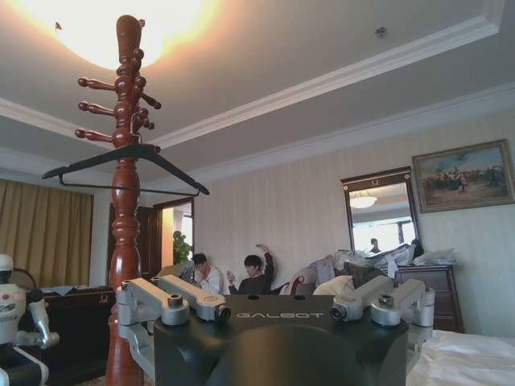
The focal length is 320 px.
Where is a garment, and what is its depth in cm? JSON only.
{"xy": [258, 285], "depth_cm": 379.5}
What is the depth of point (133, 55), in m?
0.986
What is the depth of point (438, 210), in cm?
311.1
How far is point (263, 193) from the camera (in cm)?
429.0
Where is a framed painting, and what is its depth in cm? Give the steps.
Pixel: (469, 176)
Endpoints: (460, 148), (468, 208)
Span in pixels = √((468 − 460)² + (208 − 148)²) = 61 px
Physical span ≈ 59.9 cm
Distance from the camera = focal length × physical span / span in pixels = 320 × 59.9 / 61 = 314.2 cm
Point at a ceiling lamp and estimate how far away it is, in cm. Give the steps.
Pixel: (364, 200)
Endpoints: (350, 199), (376, 199)
Span in pixels = 376 − 350 = 26 px
Physical span ≈ 28.3 cm
Distance from the camera = focal length × physical span / span in pixels = 320 × 28.3 / 26 = 348.3 cm
